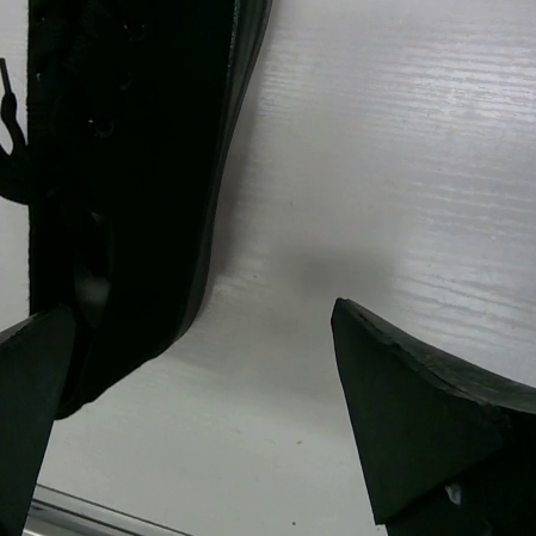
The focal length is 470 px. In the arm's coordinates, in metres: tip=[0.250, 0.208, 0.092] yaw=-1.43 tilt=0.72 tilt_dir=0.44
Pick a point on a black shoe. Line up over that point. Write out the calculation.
Black shoe: at (142, 53)
Spot straight below the gripper: (242, 270)
Offset right in the picture ≈ -0.023 m
Offset up in the picture ≈ 0.083 m
Picture right, in the arm's axes = (cos(yaw), sin(yaw)) = (cos(-1.43), sin(-1.43)) = (0.140, -0.990)
Picture up, in the arm's axes = (-sin(yaw), cos(yaw)) = (0.990, 0.140)
Move = offset right × picture right + offset up × picture up = -0.023 × (0.140, -0.990) + 0.083 × (0.990, 0.140) = (0.079, 0.034) m
New position = tip + move = (0.250, 0.208) + (0.079, 0.034) = (0.329, 0.242) m
Distance to move = √(0.079² + 0.034²) = 0.086 m
Lined up before the move (within 0.02 m)? 0.086 ≥ 0.02, so no
